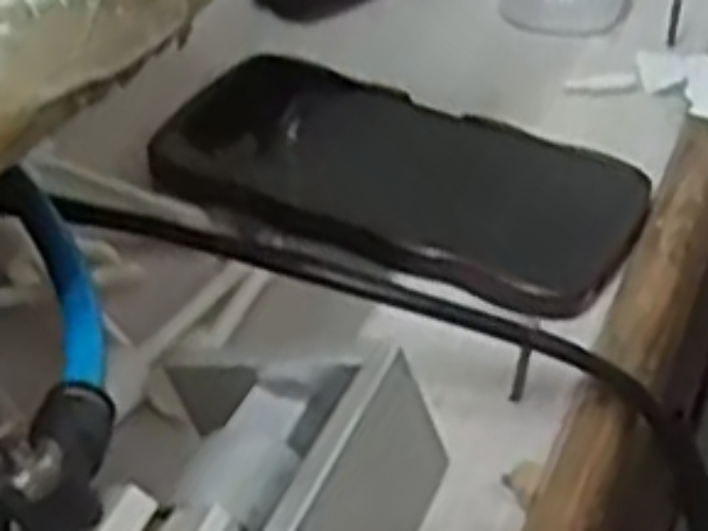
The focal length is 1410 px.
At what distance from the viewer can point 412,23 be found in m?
0.625

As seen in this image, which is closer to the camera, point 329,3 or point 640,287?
point 640,287

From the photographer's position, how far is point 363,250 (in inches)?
18.81

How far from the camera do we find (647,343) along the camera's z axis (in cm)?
43.4

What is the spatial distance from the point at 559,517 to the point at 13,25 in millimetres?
194

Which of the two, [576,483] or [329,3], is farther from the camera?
[329,3]

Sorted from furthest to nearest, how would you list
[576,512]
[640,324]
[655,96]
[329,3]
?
1. [329,3]
2. [655,96]
3. [640,324]
4. [576,512]

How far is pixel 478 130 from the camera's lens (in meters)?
0.510

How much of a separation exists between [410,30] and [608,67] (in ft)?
0.333

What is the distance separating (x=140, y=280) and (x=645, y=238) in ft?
0.549

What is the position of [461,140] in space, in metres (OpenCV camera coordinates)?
(0.039, -0.045, 0.505)

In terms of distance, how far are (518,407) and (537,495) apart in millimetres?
38

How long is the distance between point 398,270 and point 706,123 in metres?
0.142

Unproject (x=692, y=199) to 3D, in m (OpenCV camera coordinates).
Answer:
(0.118, -0.023, 0.482)

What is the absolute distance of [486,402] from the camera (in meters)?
0.428

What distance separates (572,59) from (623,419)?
21.4 cm

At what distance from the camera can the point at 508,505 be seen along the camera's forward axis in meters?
0.391

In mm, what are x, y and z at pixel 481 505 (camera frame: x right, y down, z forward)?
(35, 66, 391)

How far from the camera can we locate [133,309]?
0.460 m

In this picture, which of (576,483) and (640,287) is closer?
(576,483)

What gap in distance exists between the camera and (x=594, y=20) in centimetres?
58.6

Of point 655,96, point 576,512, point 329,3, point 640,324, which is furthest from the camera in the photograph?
point 329,3

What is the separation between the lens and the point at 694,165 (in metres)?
0.501
